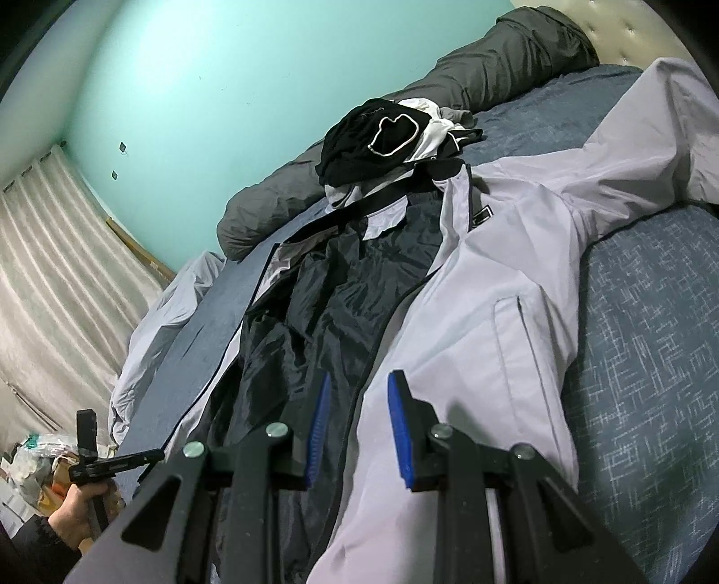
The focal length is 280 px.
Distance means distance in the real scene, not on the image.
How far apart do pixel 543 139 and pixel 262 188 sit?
1039 mm

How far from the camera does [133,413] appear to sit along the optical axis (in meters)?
0.803

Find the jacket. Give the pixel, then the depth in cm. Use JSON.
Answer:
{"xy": [494, 314], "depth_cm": 15.1}

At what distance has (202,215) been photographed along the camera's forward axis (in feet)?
4.635

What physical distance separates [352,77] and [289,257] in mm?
902

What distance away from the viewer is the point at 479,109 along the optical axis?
2.039 ft

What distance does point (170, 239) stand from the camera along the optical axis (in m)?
1.573

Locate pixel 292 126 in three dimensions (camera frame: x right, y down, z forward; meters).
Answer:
(-0.306, -0.828, 1.024)

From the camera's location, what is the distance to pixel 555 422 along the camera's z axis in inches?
3.36

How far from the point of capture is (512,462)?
0.062 metres

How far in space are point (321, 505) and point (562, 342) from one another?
0.203m

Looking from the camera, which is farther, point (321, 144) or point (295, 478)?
point (321, 144)

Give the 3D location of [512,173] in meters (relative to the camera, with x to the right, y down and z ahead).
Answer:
(0.203, -0.183, 0.296)

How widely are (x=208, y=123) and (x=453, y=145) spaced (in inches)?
48.54

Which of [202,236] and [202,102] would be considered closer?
[202,102]

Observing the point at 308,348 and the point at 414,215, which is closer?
the point at 308,348

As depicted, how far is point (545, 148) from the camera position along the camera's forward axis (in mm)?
324

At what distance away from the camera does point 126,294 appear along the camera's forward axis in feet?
4.640
